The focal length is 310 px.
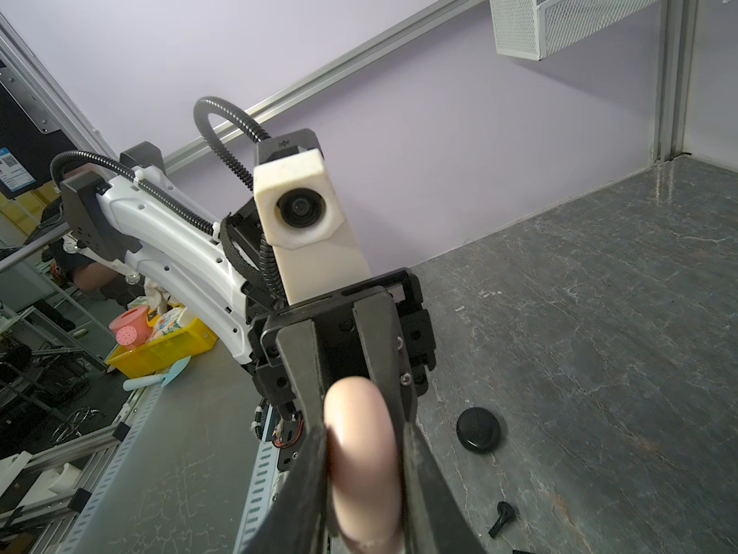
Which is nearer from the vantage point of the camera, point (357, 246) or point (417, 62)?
point (357, 246)

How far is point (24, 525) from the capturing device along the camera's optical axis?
58.6 cm

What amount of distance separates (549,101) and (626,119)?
0.163m

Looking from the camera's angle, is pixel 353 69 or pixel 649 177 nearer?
pixel 353 69

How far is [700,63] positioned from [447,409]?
2.225ft

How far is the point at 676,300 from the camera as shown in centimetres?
39.7

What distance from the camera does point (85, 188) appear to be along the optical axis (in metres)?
0.303

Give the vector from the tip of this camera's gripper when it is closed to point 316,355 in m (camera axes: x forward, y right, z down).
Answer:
(0.048, -0.021, -0.014)

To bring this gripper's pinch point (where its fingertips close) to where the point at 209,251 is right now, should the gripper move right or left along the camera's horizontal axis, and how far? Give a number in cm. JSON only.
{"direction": "left", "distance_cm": 16.6}

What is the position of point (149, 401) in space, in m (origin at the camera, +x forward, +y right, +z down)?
(0.720, -0.511, 0.270)

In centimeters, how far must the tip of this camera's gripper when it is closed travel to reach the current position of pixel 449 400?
36.5

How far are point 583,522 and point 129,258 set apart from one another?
0.533 m

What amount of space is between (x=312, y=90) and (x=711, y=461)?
656 millimetres

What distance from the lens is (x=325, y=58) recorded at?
527 millimetres

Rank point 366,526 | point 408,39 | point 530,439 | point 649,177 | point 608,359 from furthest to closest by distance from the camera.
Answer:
point 649,177, point 408,39, point 608,359, point 530,439, point 366,526

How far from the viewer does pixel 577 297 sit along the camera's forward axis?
0.458 metres

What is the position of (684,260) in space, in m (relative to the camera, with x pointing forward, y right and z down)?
(0.430, 0.429, -0.022)

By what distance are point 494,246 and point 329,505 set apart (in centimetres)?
60.2

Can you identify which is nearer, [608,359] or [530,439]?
[530,439]

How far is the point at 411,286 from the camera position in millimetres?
183

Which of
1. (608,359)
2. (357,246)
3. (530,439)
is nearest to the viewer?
(357,246)

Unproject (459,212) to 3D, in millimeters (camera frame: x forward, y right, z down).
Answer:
(668, 193, -131)

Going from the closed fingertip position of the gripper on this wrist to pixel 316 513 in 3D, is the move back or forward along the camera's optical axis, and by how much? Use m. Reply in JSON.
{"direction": "back", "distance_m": 0.027}

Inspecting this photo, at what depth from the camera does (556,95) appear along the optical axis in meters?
0.574

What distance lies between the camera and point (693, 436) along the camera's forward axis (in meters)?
0.301

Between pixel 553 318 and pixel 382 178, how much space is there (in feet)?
1.251

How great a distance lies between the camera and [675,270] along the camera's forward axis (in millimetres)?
426
